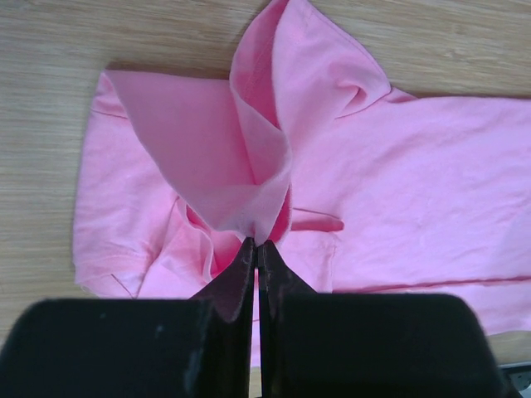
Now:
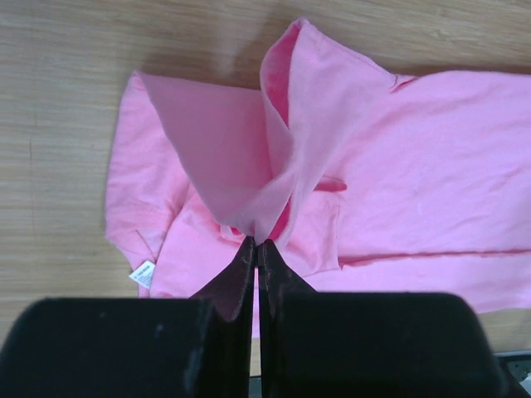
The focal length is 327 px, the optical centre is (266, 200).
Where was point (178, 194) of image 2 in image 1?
[156, 236]
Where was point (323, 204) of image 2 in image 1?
[318, 243]
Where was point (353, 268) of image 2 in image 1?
hidden
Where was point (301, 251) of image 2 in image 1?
hidden
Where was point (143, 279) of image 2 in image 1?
hidden
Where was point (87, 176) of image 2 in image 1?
[51, 221]
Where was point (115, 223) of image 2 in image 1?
[87, 269]
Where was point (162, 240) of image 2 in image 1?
[140, 281]
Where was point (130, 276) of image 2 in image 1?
hidden
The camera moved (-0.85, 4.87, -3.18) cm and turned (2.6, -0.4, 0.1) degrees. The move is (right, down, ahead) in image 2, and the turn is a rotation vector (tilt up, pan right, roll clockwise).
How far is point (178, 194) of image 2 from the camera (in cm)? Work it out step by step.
In image 1: (156, 236)
Lens distortion: small
Without the rotation = (156, 236) rotated by (-2.6, 0.4, -0.1) degrees = (158, 251)
Shift in y = 251 - 194 = 57 px
Pixels from centre = 251 - 200 = 51 px
Depth = (focal length · move down - pixels from centre · move ahead) / shift = (327 · 4.87 - 51 · (-3.18)) / 57 = (1592.49 - (-162.18)) / 57 = 1754.67 / 57 = 30.8 cm
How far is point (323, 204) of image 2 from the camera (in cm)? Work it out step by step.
In image 1: (318, 243)
Lens distortion: small
Without the rotation = (318, 243) rotated by (-2.6, 0.4, -0.1) degrees = (321, 258)
Shift in y = 258 - 204 = 54 px
Pixels from centre = 258 - 200 = 58 px
Depth = (focal length · move down - pixels from centre · move ahead) / shift = (327 · 4.87 - 58 · (-3.18)) / 54 = (1592.49 - (-184.44)) / 54 = 1776.93 / 54 = 32.9 cm
